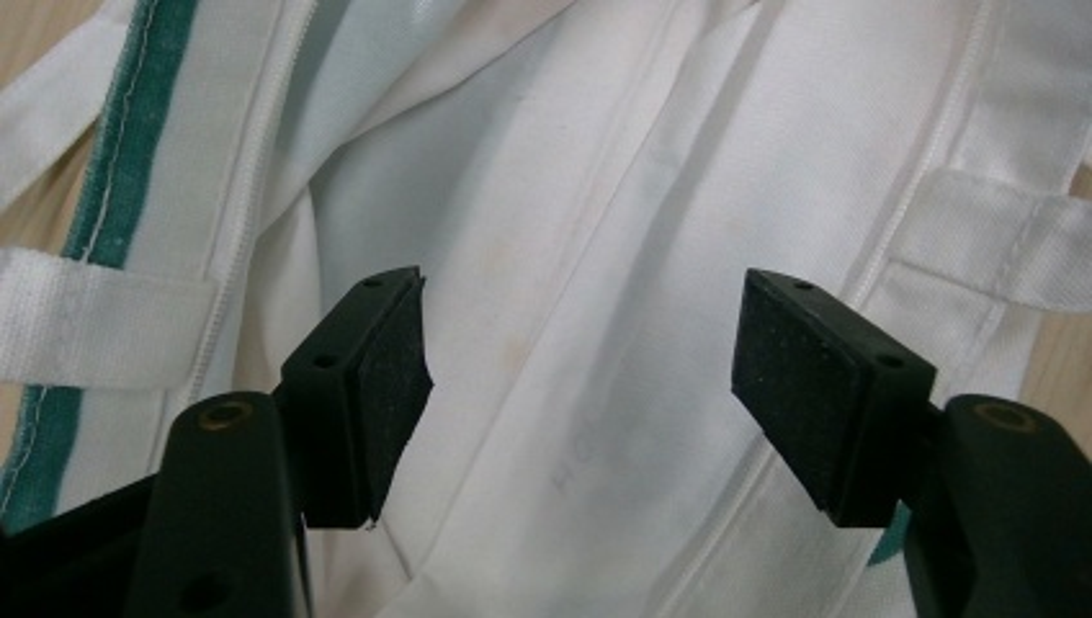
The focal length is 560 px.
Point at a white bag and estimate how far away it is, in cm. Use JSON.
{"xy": [588, 153], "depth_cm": 18.3}
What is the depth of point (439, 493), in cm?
18.1
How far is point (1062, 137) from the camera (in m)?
0.116
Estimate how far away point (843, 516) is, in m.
0.080
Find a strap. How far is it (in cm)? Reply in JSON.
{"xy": [104, 325], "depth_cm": 10.8}
